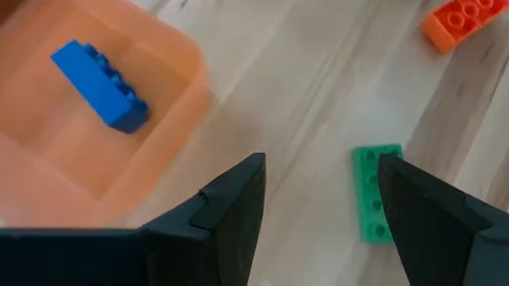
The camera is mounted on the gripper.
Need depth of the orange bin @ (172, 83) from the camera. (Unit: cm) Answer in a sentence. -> From where the picture was taken, the orange bin @ (172, 83) is about 23.7 cm away.
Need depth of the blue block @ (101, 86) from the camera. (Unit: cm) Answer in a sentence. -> From where the picture was taken, the blue block @ (101, 86) is about 20.1 cm away.
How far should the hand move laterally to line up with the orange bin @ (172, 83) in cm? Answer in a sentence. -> The off-center distance of the orange bin @ (172, 83) from the gripper centerline is 10.7 cm to the left.
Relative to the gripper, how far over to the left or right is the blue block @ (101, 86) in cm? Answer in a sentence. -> I need to move sideways to line up with the blue block @ (101, 86), and the move is 13.8 cm to the left.
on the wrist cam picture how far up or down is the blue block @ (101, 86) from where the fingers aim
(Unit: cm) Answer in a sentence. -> According to the wrist camera, the blue block @ (101, 86) sits relative to the claw's center line at 0.4 cm up.
